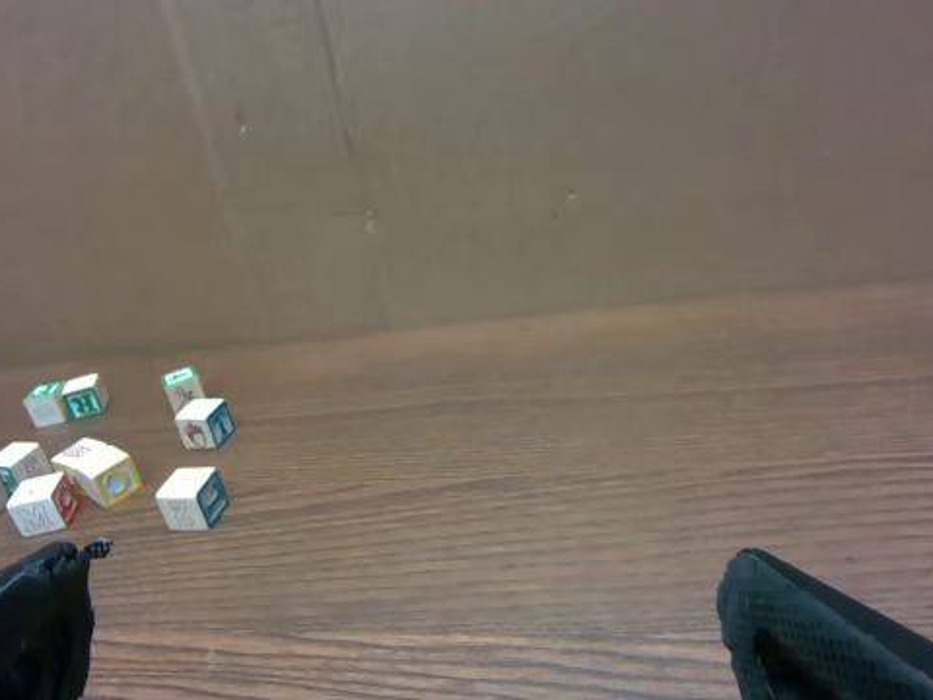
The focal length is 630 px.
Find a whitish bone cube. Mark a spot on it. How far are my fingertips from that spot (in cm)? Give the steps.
Where the fingertips would meet: pixel (418, 579), depth ≈ 9.5 cm
Whitish bone cube: pixel (203, 419), depth ≈ 49.2 cm
Ahead = object depth − fingertip depth = 49.2 − 9.5 = 39.7 cm
Right of the fingertips ≈ -16.9 cm
Down from the fingertips ≈ 2.1 cm
Distance = √(ahead² + right² + down²) = √(39.7² + (-16.9)² + 2.1²) = 43.2 cm
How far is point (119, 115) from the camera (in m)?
0.60
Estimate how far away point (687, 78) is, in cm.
49.9
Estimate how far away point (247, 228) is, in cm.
63.2
